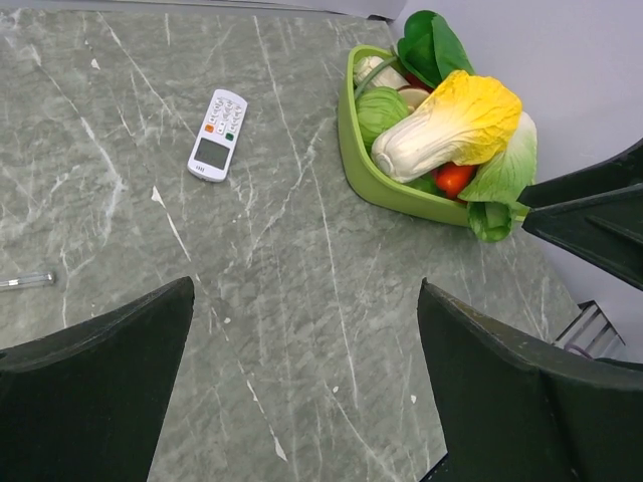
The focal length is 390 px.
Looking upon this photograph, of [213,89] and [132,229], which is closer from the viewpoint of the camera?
[132,229]

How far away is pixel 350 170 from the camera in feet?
1.826

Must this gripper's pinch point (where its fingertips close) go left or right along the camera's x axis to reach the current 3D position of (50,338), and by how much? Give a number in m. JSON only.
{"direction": "left", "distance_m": 0.055}

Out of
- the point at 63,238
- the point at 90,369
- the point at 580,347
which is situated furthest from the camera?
the point at 580,347

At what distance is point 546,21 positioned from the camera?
0.642 metres

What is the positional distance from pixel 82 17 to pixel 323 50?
0.370 m

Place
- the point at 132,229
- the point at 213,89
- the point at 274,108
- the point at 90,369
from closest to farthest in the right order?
the point at 90,369
the point at 132,229
the point at 213,89
the point at 274,108

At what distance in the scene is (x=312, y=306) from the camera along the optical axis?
46.9 cm

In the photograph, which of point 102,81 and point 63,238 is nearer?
point 63,238

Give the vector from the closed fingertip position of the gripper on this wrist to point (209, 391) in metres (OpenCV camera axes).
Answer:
(-0.102, 0.126, 0.232)

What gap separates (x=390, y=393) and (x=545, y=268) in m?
0.429

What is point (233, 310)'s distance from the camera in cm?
42.5

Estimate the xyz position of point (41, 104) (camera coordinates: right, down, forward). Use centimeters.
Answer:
(-30.7, -15.3, 42.8)

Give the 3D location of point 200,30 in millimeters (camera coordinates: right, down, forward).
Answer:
(-179, -319, 584)

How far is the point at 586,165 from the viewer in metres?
0.659

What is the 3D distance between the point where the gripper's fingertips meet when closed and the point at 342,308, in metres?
0.345

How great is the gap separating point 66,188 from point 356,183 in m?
0.350

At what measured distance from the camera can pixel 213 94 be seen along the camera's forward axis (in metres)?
0.516

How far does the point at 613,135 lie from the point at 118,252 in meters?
0.730

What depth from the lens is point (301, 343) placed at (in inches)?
17.46

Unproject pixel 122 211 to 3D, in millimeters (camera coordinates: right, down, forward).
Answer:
(-212, -34, 418)

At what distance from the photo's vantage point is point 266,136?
0.553 metres

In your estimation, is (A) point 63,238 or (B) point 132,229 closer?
(A) point 63,238

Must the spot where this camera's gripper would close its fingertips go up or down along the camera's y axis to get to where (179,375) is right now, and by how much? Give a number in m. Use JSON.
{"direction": "down", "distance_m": 0.109}

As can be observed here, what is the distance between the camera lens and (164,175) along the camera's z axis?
1.500ft

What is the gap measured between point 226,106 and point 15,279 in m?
0.307

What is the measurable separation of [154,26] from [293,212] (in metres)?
0.333
